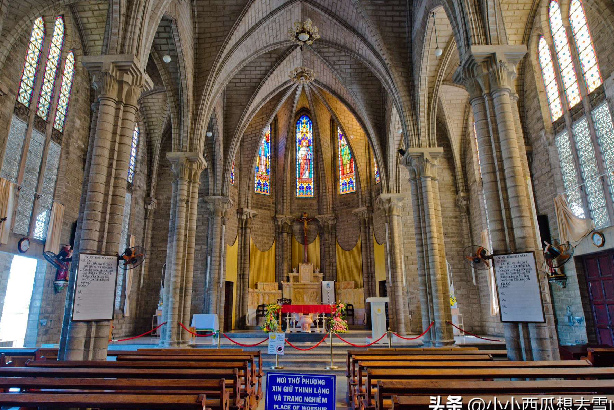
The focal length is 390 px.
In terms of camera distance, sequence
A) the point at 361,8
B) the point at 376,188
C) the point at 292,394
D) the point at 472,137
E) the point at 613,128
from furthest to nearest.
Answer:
the point at 376,188, the point at 472,137, the point at 361,8, the point at 613,128, the point at 292,394

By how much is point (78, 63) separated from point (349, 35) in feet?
34.8

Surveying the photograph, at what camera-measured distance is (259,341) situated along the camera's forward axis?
47.7ft

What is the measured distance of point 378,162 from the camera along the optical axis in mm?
18920

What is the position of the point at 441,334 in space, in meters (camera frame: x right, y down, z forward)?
(4.05, 3.92, 11.97)

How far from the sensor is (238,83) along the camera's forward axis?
19.4 m

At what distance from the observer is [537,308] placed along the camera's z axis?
6662 millimetres

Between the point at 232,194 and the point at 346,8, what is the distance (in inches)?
448

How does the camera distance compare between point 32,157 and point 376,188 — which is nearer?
point 32,157

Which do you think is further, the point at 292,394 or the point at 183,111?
the point at 183,111

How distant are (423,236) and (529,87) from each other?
23.3ft

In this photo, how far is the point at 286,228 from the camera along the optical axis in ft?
78.6

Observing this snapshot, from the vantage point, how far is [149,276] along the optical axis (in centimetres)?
1918

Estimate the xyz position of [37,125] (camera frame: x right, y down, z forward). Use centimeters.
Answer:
(-894, -264, 1251)

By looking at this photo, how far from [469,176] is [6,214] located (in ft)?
60.3

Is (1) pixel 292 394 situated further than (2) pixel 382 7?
No

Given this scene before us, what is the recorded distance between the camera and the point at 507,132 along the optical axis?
7647 mm

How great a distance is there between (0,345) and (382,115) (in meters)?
17.0

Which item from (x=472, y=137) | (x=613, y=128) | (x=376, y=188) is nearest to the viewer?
(x=613, y=128)

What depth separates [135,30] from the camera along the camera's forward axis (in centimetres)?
839

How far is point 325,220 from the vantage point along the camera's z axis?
78.7 feet

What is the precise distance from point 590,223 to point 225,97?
15.9 m

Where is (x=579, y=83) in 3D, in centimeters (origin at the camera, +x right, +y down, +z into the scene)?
(852, -381, 1238)
